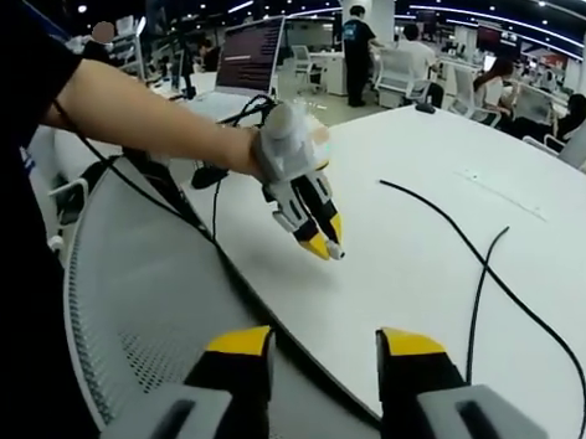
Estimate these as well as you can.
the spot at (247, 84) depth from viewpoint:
0.70m
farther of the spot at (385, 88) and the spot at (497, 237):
the spot at (385, 88)
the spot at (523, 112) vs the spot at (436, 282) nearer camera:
the spot at (436, 282)
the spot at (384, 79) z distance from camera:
2.60m
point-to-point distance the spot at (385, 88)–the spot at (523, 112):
1.64m
